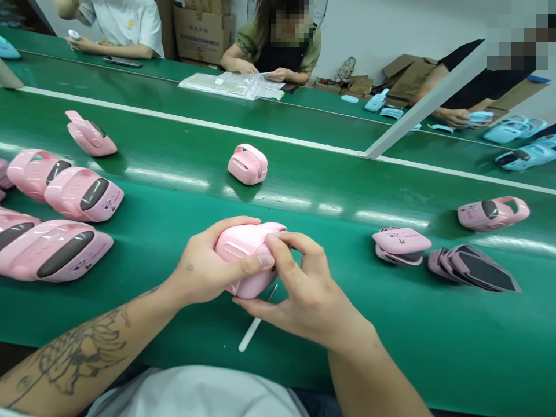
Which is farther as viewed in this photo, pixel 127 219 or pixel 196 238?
pixel 127 219

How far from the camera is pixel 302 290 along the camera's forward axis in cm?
17.5

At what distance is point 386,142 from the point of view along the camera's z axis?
68.1 centimetres

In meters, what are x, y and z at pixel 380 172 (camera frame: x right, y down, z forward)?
(0.358, -0.169, 0.714)

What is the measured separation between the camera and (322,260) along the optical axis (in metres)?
0.192

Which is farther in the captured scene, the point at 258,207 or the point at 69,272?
the point at 258,207

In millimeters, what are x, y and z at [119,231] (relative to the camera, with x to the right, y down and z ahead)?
(-320, 62, 323)

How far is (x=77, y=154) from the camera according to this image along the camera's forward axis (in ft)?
1.427

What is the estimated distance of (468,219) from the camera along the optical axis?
619 millimetres

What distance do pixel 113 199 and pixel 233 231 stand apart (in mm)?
306

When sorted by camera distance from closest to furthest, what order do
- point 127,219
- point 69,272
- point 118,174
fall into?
1. point 69,272
2. point 127,219
3. point 118,174

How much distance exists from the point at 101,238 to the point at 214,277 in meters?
0.263

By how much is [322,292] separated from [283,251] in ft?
0.203

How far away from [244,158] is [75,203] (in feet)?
1.158

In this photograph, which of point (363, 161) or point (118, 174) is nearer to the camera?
point (118, 174)

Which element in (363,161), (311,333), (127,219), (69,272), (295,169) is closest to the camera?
(311,333)

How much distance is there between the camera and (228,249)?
0.194 meters

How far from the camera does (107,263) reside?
28.7 cm

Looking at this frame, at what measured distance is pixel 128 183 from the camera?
41.1 centimetres

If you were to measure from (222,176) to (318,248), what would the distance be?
0.397 m

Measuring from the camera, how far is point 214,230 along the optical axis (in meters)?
0.209

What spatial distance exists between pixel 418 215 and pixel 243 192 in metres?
0.522

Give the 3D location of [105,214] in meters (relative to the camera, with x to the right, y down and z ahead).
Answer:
(-0.339, 0.016, 0.311)
